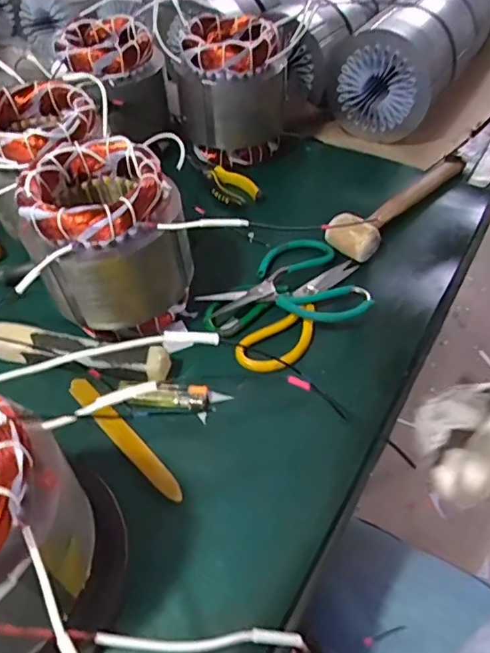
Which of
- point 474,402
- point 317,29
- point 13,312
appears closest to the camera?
point 474,402

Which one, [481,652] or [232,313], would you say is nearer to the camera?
[481,652]

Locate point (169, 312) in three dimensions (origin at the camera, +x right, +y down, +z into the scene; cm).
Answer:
(-8.1, -1.5, 55.6)

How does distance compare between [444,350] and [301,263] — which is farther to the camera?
[444,350]

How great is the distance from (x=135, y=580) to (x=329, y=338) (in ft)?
0.95

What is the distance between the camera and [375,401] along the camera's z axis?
0.48 m

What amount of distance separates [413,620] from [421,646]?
0.078ft

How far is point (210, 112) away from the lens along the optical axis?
2.329 ft

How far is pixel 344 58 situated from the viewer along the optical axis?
0.78 m

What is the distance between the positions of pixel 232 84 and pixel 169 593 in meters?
0.61

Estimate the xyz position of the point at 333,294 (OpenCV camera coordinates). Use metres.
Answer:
(0.096, -0.034, 0.562)

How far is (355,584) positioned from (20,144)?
591mm

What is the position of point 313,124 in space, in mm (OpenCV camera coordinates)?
(118, -344, 882)

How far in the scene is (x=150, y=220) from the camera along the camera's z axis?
489mm

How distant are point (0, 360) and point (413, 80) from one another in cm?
65.1

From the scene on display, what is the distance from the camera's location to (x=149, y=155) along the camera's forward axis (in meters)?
0.49

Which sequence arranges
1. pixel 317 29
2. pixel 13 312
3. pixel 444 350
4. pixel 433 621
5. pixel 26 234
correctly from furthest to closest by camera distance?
pixel 444 350
pixel 317 29
pixel 13 312
pixel 433 621
pixel 26 234

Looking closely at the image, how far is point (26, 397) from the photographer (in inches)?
19.89

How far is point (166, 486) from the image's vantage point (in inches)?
17.21

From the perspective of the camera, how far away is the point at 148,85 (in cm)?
72.2

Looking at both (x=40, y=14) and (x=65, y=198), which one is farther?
(x=40, y=14)

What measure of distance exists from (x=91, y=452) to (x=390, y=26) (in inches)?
27.13

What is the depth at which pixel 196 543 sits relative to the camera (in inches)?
16.25
